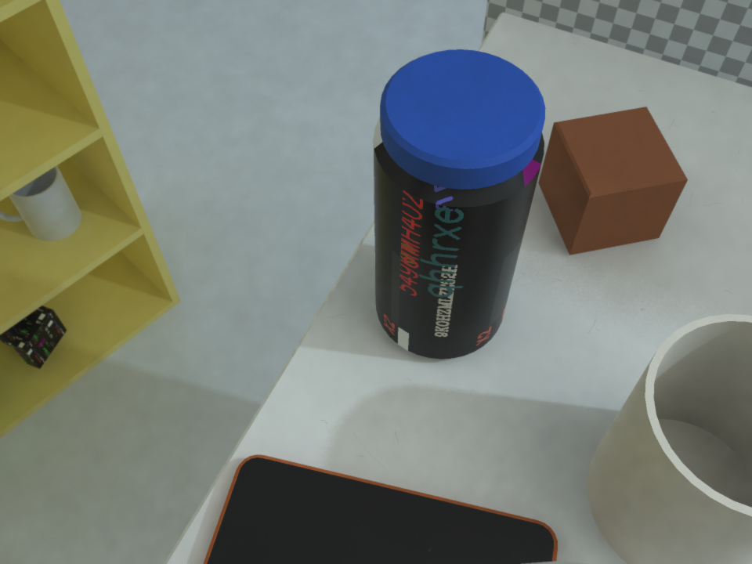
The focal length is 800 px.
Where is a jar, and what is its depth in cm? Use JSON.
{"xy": [452, 197], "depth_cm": 29.0}
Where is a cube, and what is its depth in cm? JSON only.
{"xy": [609, 179], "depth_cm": 39.3}
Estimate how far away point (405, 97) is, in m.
0.293
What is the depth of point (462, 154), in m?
0.278
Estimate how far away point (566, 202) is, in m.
0.419
